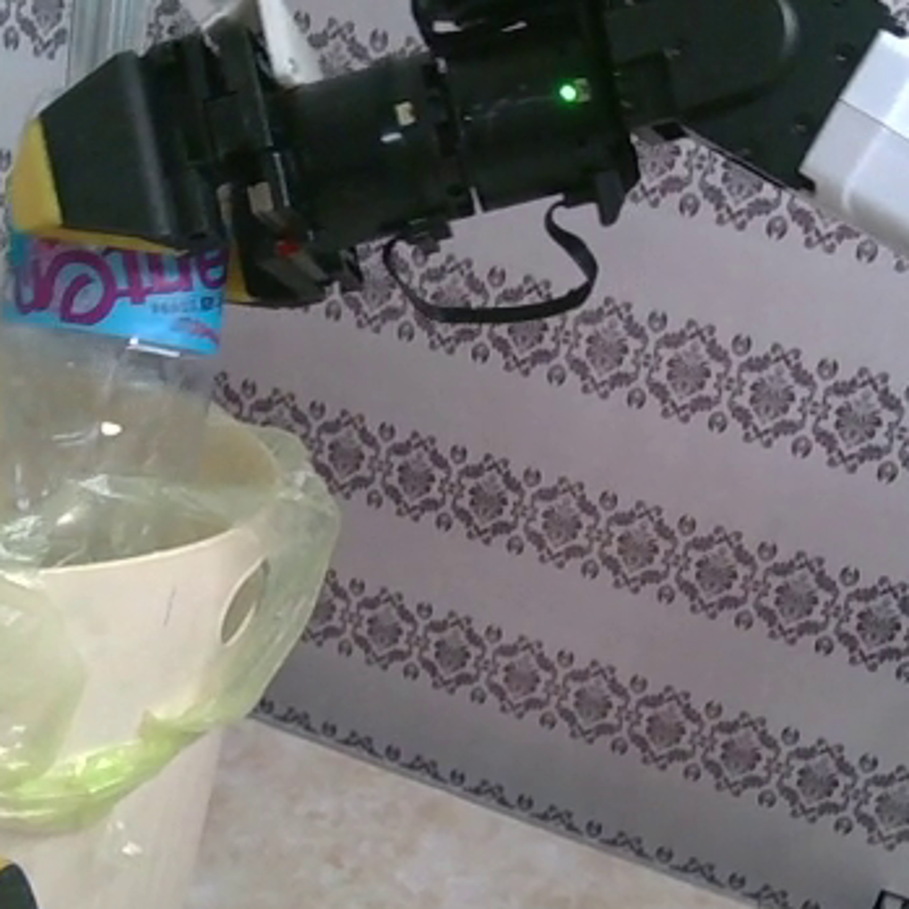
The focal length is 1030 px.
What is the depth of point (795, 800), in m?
0.77
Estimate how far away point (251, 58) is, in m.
0.32
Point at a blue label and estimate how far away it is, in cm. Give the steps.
Position in the image: (134, 295)
Endpoints: (5, 284), (223, 303)
Size in the image = sqrt((223 - 5)^2 + (303 - 284)^2) = 219 px
Real size ≈ 7.3 cm
Distance = focal length * real size / size in the image = 1030 * 7.3 / 219 = 34.3 cm
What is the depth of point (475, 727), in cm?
83.2
